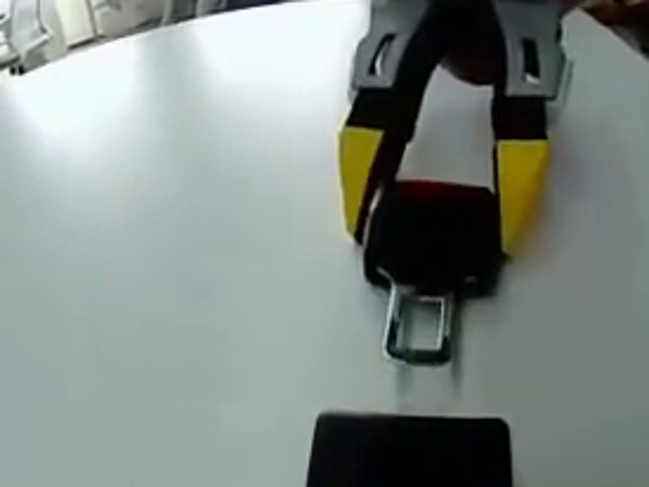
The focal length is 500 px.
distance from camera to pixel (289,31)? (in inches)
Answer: 19 inches
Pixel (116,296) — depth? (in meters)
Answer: 0.21 meters
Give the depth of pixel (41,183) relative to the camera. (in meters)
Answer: 0.31 meters
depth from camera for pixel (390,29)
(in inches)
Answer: 9 inches
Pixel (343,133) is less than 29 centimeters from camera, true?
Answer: yes
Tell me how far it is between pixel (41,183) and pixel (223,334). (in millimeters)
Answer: 225 millimeters
